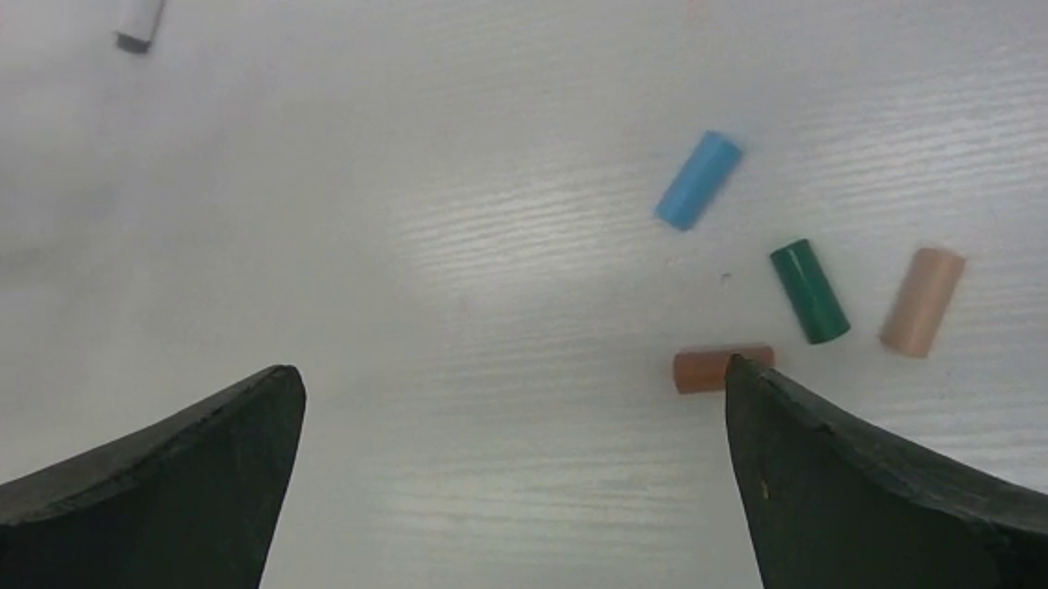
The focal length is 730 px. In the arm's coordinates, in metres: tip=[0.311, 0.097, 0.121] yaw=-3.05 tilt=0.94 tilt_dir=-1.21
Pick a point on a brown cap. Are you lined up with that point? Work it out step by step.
Brown cap: pixel (934, 273)
Where the gripper would land if lowered vertically: (624, 343)
Error right in the picture ≈ 0.090 m
Error up in the picture ≈ 0.021 m
Picture right, in the arm's axes = (cos(yaw), sin(yaw)) = (cos(-3.05), sin(-3.05)) = (-0.996, -0.091)
Picture up, in the arm's axes = (-sin(yaw), cos(yaw)) = (0.091, -0.996)
Move = error right * picture right + error up * picture up = 0.090 * (-0.996, -0.091) + 0.021 * (0.091, -0.996) = (-0.088, -0.029) m
Goal = tip + move = (0.311, 0.097) + (-0.088, -0.029) = (0.223, 0.068) m
Distance to move = sqrt((-0.088)^2 + (-0.029)^2) = 0.093 m
Lined up (within 0.02 m)? 0.093 >= 0.02, so no
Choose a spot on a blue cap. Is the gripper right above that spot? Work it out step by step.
Blue cap: pixel (715, 156)
Where the gripper would land if lowered vertically: (624, 343)
Error right in the picture ≈ 0.031 m
Error up in the picture ≈ 0.057 m
Picture right, in the arm's axes = (cos(yaw), sin(yaw)) = (cos(-3.05), sin(-3.05)) = (-0.996, -0.091)
Picture up, in the arm's axes = (-sin(yaw), cos(yaw)) = (0.091, -0.996)
Move = error right * picture right + error up * picture up = 0.031 * (-0.996, -0.091) + 0.057 * (0.091, -0.996) = (-0.026, -0.060) m
Goal = tip + move = (0.311, 0.097) + (-0.026, -0.060) = (0.285, 0.037) m
Distance to move = sqrt((-0.026)^2 + (-0.060)^2) = 0.065 m
Lined up (within 0.02 m)? 0.065 >= 0.02, so no
